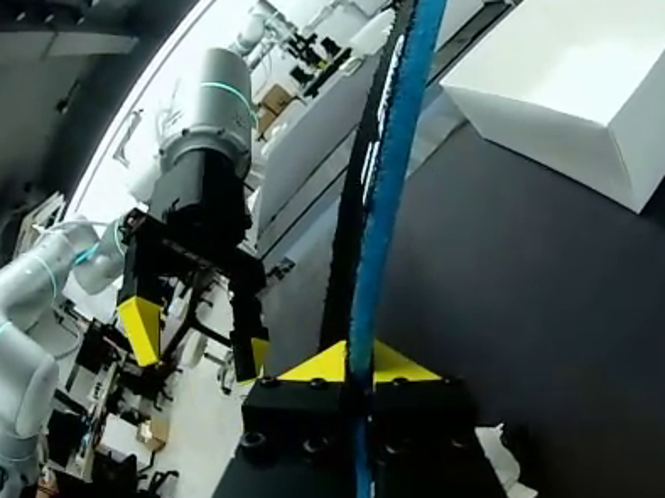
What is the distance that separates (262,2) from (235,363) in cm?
142.4

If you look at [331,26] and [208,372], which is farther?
[331,26]

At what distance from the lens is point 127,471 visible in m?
2.42

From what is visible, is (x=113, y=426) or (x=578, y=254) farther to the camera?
(x=113, y=426)

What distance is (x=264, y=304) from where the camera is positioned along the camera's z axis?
0.97 metres

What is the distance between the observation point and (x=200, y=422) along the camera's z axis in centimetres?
274.8

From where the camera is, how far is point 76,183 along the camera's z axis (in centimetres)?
430.0

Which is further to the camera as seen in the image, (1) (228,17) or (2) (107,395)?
(1) (228,17)

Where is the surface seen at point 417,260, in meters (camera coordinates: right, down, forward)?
(0.139, 0.021, 0.571)

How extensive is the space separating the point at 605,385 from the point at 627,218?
19.2 centimetres

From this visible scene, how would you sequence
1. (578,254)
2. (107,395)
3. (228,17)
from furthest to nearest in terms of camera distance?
(228,17)
(107,395)
(578,254)

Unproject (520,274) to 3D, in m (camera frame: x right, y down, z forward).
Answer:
(0.231, 0.036, 0.394)

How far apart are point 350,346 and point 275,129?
14.068 ft

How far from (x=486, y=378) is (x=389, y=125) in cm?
36.2

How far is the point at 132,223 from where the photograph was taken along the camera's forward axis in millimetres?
216

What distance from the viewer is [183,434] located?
2887 mm

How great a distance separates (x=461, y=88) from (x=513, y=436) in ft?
1.55

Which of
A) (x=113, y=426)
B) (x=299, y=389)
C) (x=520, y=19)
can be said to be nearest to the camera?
(x=299, y=389)

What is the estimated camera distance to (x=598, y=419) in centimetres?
22.7

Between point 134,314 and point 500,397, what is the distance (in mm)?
348

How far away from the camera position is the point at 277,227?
1288 millimetres

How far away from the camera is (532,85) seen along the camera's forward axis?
21.42 inches

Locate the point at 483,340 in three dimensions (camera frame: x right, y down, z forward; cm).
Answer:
(17.7, 11.3, 38.8)
